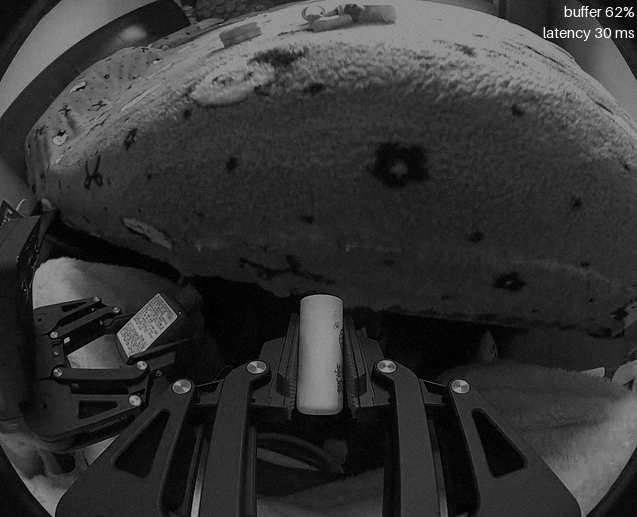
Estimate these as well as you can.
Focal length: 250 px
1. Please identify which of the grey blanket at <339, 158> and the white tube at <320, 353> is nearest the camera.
white tube
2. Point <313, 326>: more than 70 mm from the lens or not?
Yes.
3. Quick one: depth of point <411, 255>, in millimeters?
153
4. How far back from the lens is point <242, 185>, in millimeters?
147
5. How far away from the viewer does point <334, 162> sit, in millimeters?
120
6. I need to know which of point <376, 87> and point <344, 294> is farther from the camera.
point <344, 294>
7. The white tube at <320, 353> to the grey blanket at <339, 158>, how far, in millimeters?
94
